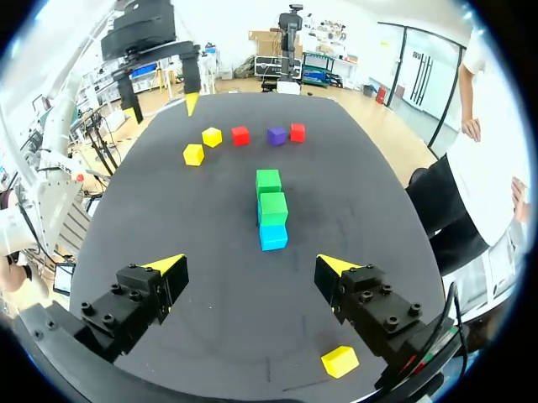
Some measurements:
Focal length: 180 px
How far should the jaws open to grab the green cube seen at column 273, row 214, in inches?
approx. 1.2 in
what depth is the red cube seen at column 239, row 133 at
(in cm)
approx. 35.7 cm
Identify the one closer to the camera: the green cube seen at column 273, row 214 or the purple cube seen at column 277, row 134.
the green cube
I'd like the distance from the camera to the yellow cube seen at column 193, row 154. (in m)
approx. 0.313 m
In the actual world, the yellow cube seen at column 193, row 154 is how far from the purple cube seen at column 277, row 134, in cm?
approx. 17.5 cm
